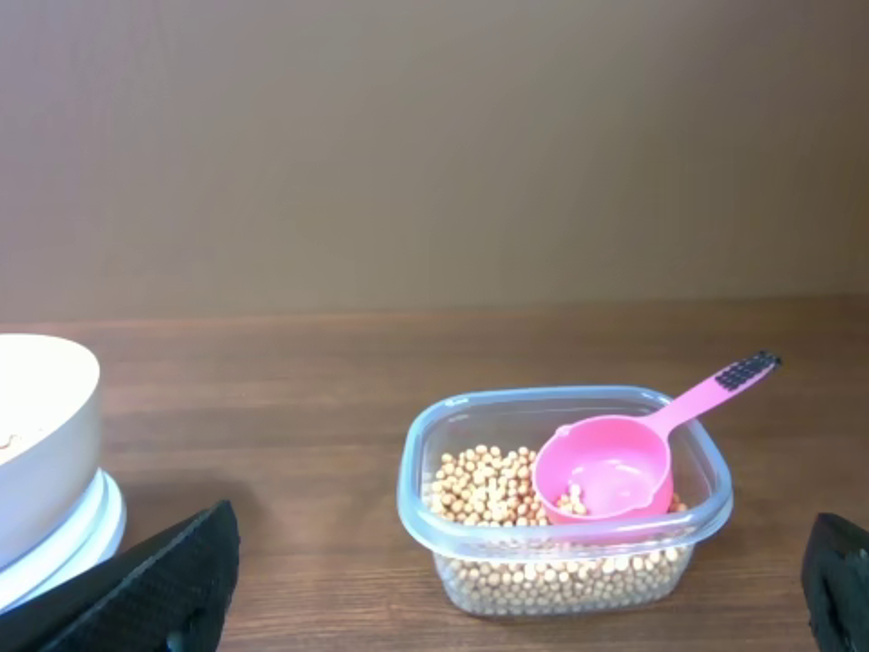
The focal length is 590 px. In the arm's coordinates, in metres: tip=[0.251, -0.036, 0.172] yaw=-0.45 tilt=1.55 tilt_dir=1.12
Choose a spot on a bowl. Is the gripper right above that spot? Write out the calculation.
Bowl: pixel (24, 377)
Spot straight below the gripper: below the picture
Error right in the picture ≈ -0.290 m
Error up in the picture ≈ 0.218 m
Picture right, in the arm's axes = (cos(yaw), sin(yaw)) = (cos(-0.45), sin(-0.45)) = (0.900, -0.435)
Picture up, in the arm's axes = (-sin(yaw), cos(yaw)) = (0.435, 0.900)
Move = error right · picture right + error up · picture up = -0.290 · (0.900, -0.435) + 0.218 · (0.435, 0.900) = (-0.166, 0.322) m
Target = tip + move = (0.251, -0.036) + (-0.166, 0.322) = (0.085, 0.286) m
Length of the move = √((-0.166)² + 0.322²) = 0.362 m
Lined up (within 0.02 m)? 0.362 ≥ 0.02, so no
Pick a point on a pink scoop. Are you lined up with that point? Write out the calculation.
Pink scoop: pixel (607, 451)
Spot straight below the gripper: below the picture
Error right in the picture ≈ 0.048 m
Error up in the picture ≈ 0.201 m
Picture right, in the arm's axes = (cos(yaw), sin(yaw)) = (cos(-0.45), sin(-0.45)) = (0.900, -0.435)
Picture up, in the arm's axes = (-sin(yaw), cos(yaw)) = (0.435, 0.900)
Move = error right · picture right + error up · picture up = 0.048 · (0.900, -0.435) + 0.201 · (0.435, 0.900) = (0.131, 0.160) m
Target = tip + move = (0.251, -0.036) + (0.131, 0.160) = (0.382, 0.124) m
Length of the move = √(0.131² + 0.160²) = 0.207 m
Lined up (within 0.02 m)? 0.207 ≥ 0.02, so no
